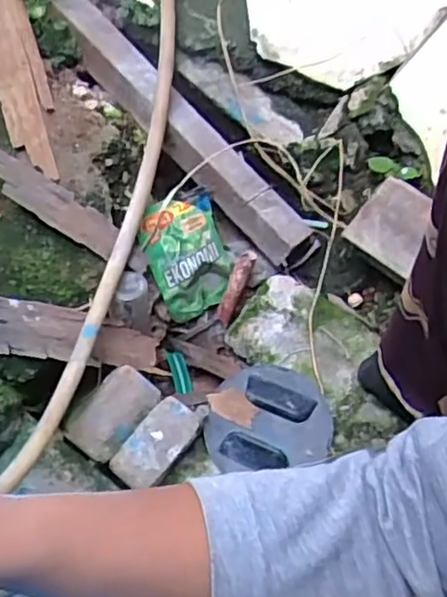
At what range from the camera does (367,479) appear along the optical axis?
0.33m

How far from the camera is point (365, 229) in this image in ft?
2.35

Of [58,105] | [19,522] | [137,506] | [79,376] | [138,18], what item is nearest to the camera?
[19,522]

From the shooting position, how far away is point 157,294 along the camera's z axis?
31.72 inches

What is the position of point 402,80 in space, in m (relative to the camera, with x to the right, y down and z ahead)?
(0.198, -0.241, 0.767)

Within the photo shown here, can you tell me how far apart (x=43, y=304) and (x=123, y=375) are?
0.12 m

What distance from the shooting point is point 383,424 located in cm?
70.0

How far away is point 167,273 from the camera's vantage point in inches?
30.82

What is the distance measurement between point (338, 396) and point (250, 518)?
0.45 m

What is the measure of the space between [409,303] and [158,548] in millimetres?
308

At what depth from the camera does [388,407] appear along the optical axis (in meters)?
0.71

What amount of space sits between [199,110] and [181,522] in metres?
0.62

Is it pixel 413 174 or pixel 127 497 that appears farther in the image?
pixel 413 174

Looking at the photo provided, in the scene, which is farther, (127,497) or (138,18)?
(138,18)

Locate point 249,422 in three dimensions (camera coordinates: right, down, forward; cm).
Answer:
(2.7, 13.7, 71.7)

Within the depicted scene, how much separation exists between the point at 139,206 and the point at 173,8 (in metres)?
0.26

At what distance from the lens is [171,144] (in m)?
0.80

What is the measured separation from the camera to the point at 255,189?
80.6cm

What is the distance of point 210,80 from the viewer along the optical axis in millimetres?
842

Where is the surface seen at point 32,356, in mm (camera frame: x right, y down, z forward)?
(-208, 64, 696)

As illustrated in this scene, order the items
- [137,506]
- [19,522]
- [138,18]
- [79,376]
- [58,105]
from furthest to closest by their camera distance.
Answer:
1. [138,18]
2. [58,105]
3. [79,376]
4. [137,506]
5. [19,522]

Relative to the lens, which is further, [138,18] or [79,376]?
[138,18]

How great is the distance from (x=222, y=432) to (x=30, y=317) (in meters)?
0.24
